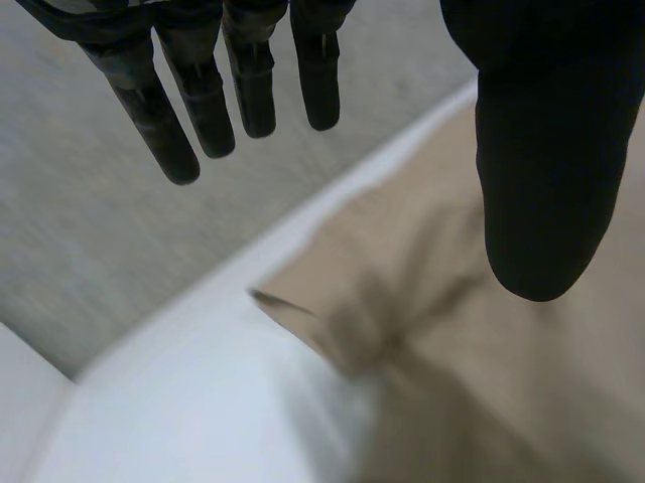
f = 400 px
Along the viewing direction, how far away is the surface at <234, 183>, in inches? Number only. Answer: 27.1
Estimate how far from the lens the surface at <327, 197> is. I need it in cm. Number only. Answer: 69.2
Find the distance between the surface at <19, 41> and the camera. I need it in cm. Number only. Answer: 54.9
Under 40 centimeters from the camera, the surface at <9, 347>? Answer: No.
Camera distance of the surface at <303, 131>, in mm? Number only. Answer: 709
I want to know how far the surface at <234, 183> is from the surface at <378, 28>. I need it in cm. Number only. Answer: 38.5
